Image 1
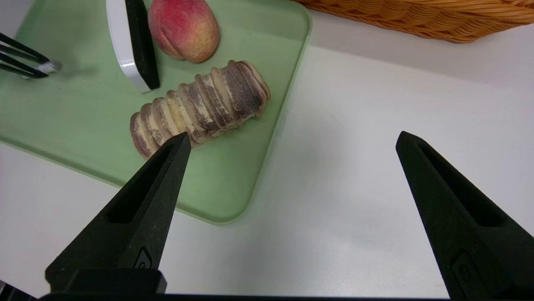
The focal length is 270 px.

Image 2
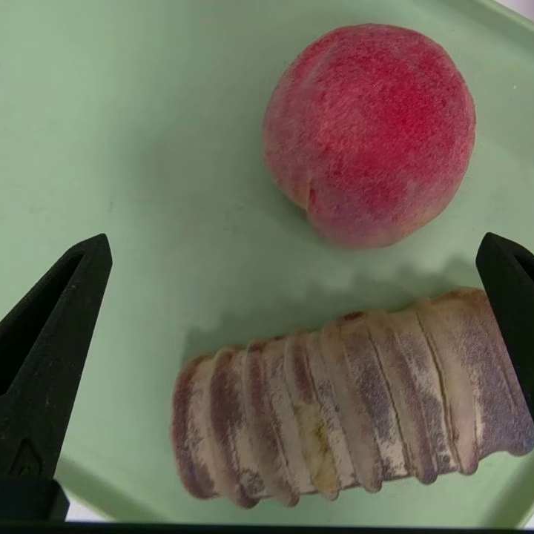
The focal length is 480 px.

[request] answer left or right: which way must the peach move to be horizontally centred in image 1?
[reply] right
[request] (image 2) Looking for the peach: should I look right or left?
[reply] right
